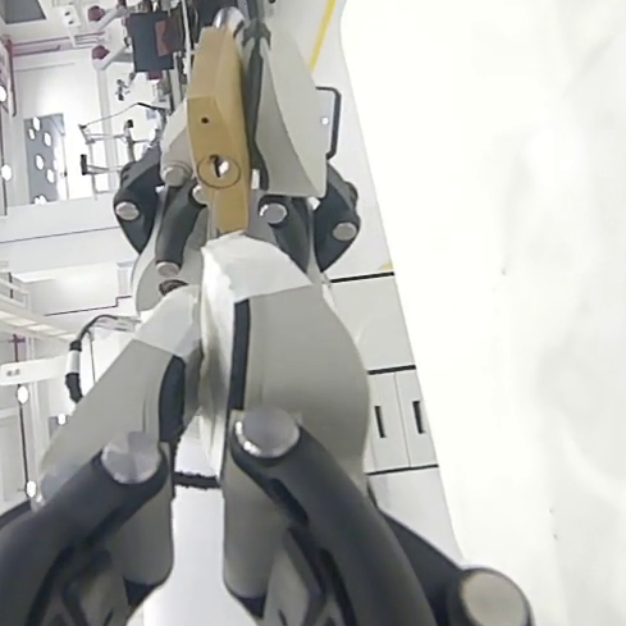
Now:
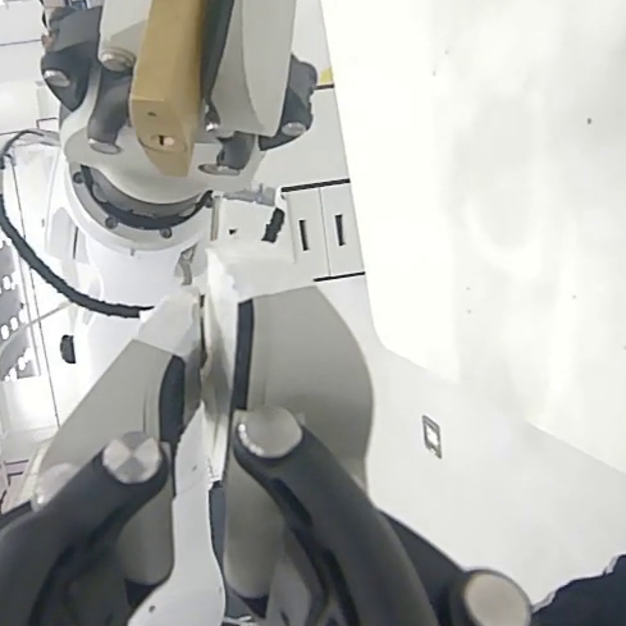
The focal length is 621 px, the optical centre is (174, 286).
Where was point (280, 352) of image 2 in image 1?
moved
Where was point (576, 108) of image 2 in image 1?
out of view
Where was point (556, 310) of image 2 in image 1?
out of view
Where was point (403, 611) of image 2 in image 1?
on the gripper
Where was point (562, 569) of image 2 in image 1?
out of view
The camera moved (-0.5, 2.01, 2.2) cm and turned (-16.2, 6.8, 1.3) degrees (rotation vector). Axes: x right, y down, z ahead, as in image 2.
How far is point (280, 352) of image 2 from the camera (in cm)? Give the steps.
In image 1: it moved, so can't triangulate
Depth by eye ≈ 11.4 cm
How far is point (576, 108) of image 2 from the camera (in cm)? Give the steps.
In image 1: out of view, so can't triangulate
Depth by eye ≈ 30.5 cm
